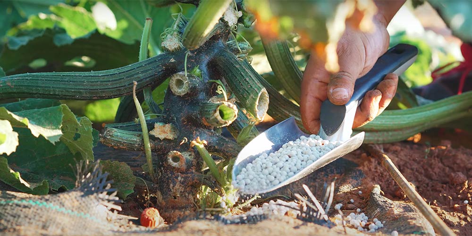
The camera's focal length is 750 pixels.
Q1. How far away from the viewer does the metal trowel scoop sit, in mm? Digits only.
A1. 778

Q2. depth from camera for the spot at (63, 172)
Report lengths in mm. Digits only.
A2. 785

Q3. What's the range from the camera to the spot at (441, 161), in mm? Digits only.
A3. 937

Q4. What's the distance from my viewpoint to the spot at (214, 76), in mm? Digits only.
A4. 756

